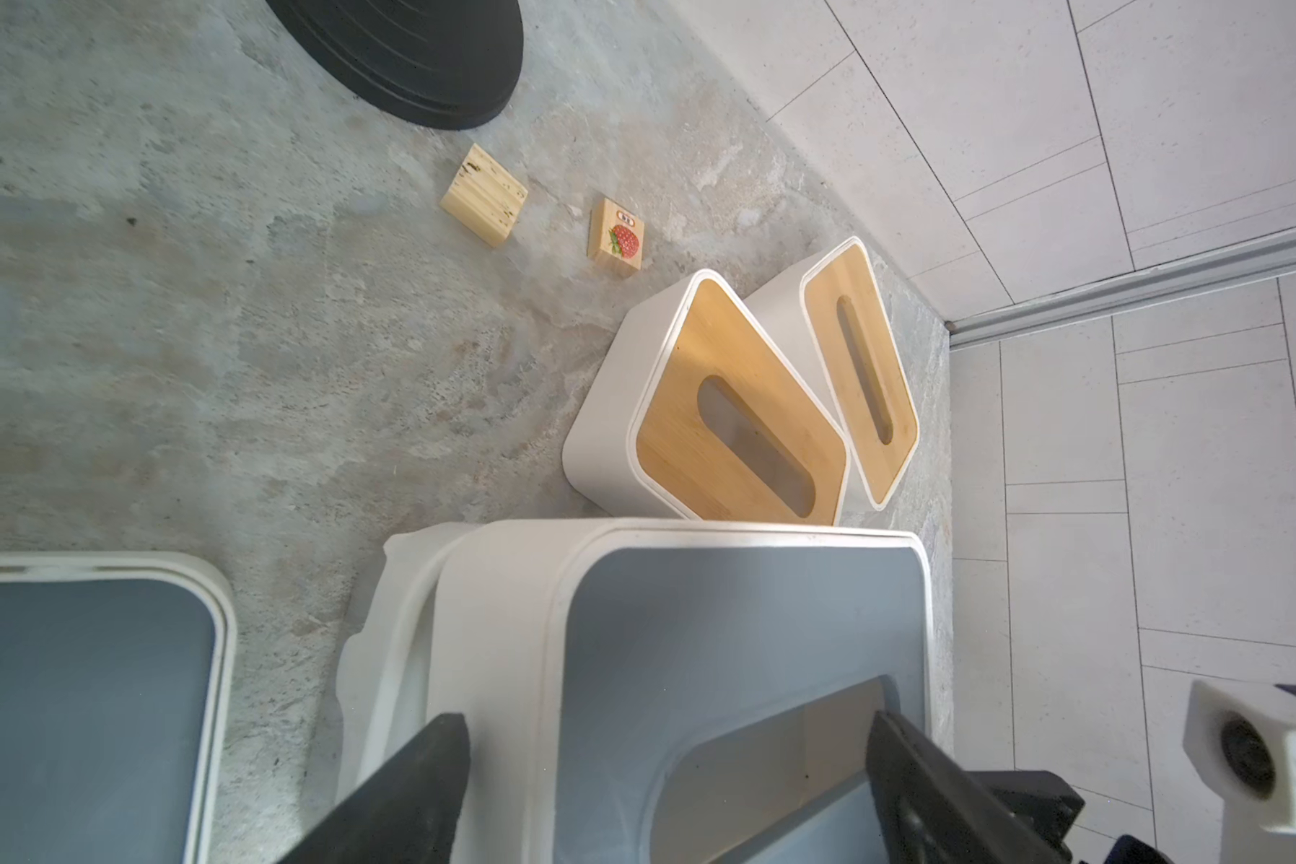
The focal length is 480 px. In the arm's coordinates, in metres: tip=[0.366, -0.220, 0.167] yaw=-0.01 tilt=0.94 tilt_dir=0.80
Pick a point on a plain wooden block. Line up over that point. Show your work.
Plain wooden block: at (483, 198)
Where the gripper would land: (424, 626)
Offset right in the image ≈ 0.005 m
Offset up in the image ≈ 0.179 m
Image right, in the arm's axes = (cos(yaw), sin(yaw)) = (cos(-0.01), sin(-0.01)) = (1.000, -0.010)
Image up, in the arm's axes = (-sin(yaw), cos(yaw)) = (0.010, 1.000)
Move = offset right × image right + offset up × image up = 0.005 × (1.000, -0.010) + 0.179 × (0.010, 1.000) = (0.007, 0.179) m
Target = tip + move = (0.366, -0.220) + (0.007, 0.179) = (0.373, -0.041) m
Length of the move = √(0.007² + 0.179²) = 0.179 m
Lined up already (within 0.02 m)? 0.179 ≥ 0.02, so no
